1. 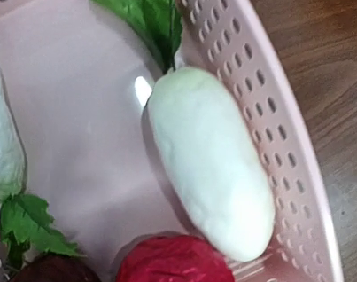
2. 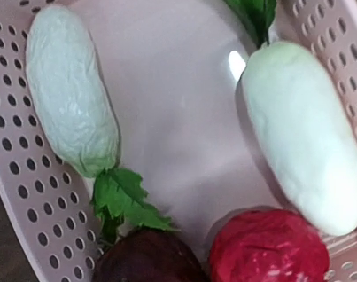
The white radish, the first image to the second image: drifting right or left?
right
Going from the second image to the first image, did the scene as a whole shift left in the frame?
yes
